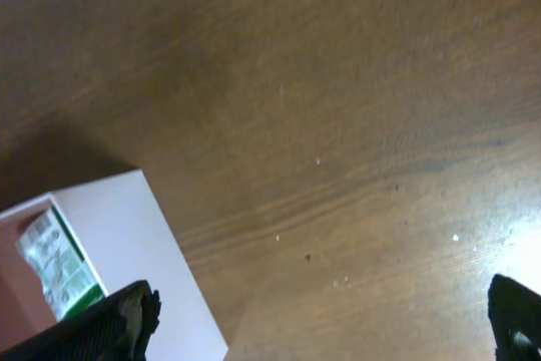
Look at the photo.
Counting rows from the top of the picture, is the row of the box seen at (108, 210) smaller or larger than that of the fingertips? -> smaller
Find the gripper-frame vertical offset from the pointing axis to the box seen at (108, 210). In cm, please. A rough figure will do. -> down 5
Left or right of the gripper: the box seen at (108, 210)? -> left
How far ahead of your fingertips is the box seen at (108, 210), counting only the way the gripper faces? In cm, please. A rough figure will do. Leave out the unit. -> 13
